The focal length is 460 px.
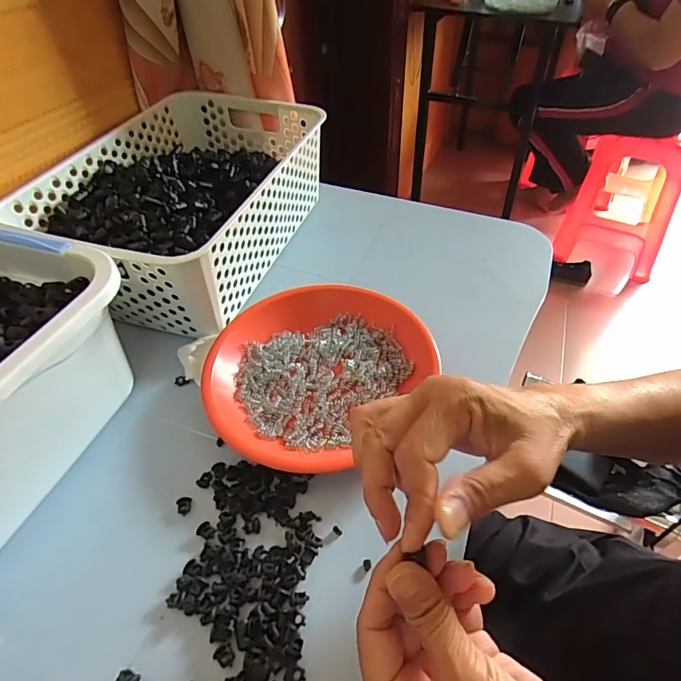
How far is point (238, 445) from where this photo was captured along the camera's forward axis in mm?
353

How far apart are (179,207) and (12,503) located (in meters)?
0.28

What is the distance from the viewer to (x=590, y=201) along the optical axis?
1356mm

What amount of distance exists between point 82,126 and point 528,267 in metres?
0.50

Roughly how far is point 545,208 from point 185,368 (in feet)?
5.03

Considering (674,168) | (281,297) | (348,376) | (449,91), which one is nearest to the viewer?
(348,376)

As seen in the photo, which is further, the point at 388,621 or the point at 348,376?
the point at 348,376

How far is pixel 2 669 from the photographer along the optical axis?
0.28 metres

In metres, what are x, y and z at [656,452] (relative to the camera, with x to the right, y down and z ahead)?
(0.229, 0.081, 0.320)

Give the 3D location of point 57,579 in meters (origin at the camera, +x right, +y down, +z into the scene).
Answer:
(-0.174, 0.147, 0.312)

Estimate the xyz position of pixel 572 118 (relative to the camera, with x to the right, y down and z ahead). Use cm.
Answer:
(66.3, -63.5, 123.6)

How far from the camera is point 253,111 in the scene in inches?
22.64

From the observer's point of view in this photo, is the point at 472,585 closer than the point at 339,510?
Yes

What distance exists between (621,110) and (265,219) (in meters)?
1.19

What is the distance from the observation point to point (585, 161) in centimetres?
138.8

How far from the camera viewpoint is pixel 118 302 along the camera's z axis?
1.422 feet

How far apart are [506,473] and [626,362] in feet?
4.86

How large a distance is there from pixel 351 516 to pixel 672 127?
139.4 centimetres

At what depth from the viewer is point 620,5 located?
1.05m

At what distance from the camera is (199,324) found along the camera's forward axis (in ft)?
1.43

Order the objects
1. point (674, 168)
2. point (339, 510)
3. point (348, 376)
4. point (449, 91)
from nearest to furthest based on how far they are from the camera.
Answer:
point (339, 510) → point (348, 376) → point (674, 168) → point (449, 91)

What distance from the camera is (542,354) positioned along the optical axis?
51.62 inches

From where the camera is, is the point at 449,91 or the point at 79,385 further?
the point at 449,91
